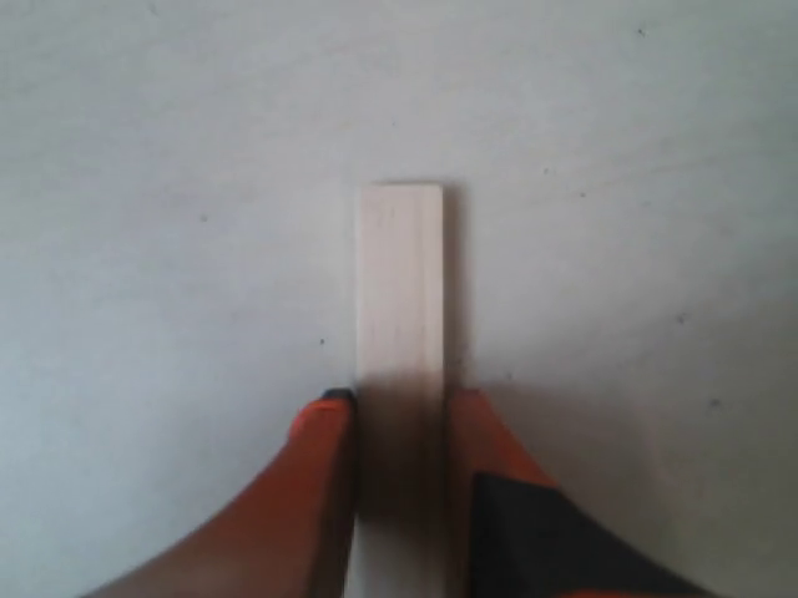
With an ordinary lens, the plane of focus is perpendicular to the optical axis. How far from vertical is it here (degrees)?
88
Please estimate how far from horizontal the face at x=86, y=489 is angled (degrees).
0
